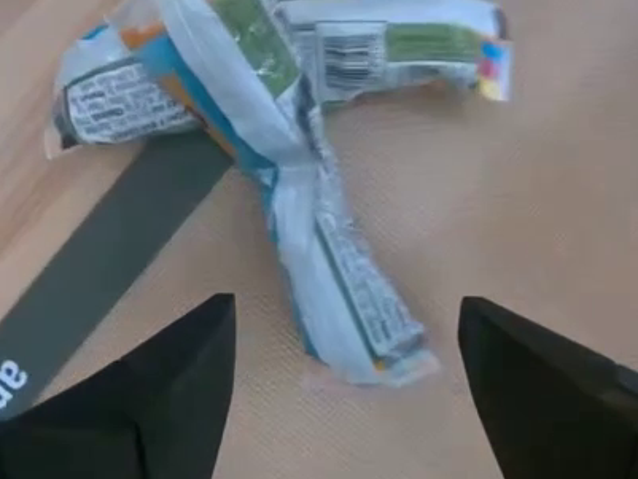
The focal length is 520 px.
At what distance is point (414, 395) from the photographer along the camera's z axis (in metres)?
0.170

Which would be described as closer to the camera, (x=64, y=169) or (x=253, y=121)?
(x=253, y=121)

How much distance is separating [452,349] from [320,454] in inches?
2.19

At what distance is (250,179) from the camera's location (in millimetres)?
163

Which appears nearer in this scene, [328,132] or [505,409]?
[505,409]

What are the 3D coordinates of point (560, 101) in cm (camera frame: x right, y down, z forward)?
(7.9, -4.6, 17.1)

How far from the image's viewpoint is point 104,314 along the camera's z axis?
16.0 cm

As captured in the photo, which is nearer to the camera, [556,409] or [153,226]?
[556,409]

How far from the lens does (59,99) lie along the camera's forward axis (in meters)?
0.138

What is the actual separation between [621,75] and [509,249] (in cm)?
6.8

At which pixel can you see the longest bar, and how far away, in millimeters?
(331,255), 137 millimeters

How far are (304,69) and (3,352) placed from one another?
0.418ft

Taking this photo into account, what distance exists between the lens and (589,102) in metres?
0.172

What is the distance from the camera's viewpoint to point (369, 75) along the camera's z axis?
14.4 cm

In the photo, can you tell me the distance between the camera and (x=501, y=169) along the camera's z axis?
0.559 ft

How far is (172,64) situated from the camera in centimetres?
12.9

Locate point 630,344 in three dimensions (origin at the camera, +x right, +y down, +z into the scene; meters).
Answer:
(0.105, 0.036, 0.177)
